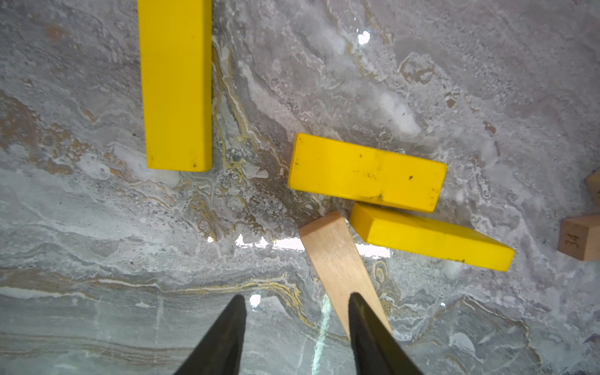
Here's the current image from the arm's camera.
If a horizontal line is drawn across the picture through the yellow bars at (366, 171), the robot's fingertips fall below it.
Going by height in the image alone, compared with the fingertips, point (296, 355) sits lower.
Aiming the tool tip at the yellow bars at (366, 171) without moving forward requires 39 mm right and 40 mm up.
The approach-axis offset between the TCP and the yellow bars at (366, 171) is 47 mm.
